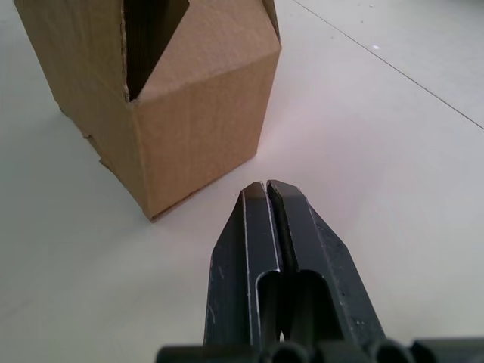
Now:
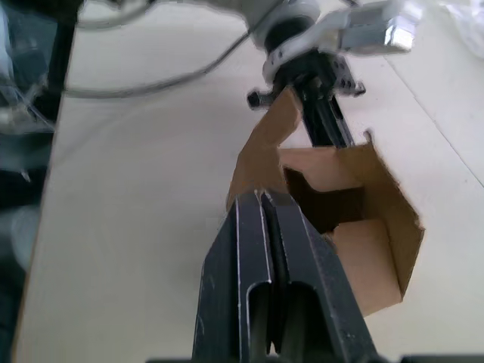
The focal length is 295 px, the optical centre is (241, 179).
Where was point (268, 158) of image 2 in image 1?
moved
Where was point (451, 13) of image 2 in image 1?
out of view
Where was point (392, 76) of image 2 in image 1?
out of view
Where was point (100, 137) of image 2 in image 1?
out of view
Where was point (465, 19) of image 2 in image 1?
out of view
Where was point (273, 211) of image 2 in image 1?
on the gripper
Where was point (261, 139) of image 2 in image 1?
moved
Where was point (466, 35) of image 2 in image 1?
out of view
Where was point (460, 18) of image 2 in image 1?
out of view
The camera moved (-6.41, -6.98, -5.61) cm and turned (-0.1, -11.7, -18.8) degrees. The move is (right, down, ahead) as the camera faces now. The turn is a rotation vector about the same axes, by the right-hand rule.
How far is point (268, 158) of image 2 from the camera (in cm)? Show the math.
Match in image 1: it moved, so can't triangulate
Depth: about 12.6 cm
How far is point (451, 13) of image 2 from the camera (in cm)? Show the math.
Match in image 1: out of view, so can't triangulate
Depth: about 47.7 cm
